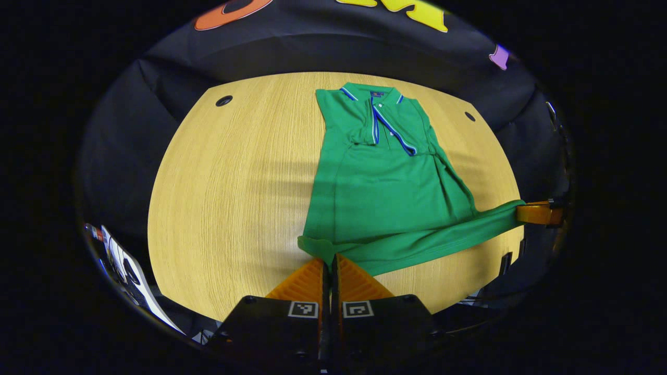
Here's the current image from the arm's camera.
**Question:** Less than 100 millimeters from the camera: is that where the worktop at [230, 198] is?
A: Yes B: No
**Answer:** B

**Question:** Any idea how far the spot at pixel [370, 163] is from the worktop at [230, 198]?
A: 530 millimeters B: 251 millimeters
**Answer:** B

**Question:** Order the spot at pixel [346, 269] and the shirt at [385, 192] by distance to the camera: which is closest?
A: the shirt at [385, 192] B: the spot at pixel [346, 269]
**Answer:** B

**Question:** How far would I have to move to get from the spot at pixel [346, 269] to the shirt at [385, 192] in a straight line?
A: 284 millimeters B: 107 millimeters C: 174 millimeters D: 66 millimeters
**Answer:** C

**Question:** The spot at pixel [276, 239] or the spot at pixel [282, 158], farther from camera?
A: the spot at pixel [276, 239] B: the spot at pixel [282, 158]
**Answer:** B

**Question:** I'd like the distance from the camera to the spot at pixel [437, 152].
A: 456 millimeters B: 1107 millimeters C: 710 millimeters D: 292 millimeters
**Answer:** D

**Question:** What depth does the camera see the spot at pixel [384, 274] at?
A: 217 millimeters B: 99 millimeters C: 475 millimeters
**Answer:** A

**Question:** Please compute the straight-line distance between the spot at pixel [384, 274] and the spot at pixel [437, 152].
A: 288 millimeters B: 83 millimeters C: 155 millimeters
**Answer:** A

